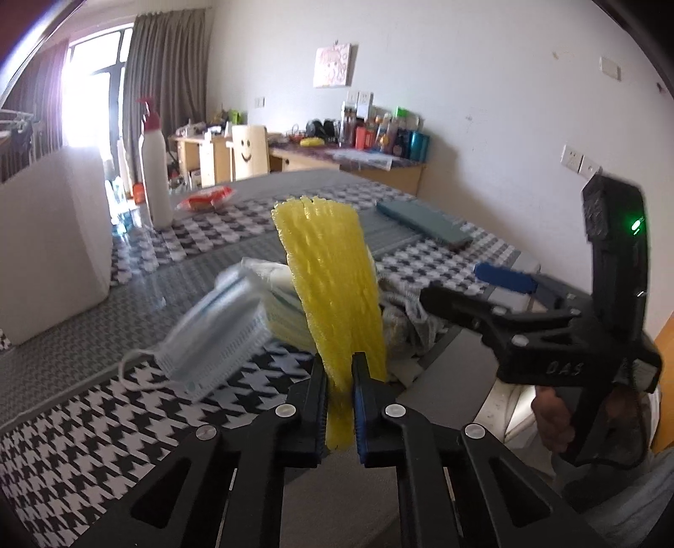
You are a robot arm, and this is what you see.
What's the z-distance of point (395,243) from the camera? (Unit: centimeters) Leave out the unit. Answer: 33.3
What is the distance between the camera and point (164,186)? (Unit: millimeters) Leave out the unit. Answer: 279
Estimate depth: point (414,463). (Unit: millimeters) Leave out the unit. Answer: 51
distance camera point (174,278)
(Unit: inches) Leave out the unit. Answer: 9.0
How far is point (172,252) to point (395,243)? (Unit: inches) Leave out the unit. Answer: 11.2
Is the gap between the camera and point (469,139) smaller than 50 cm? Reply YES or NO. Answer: NO
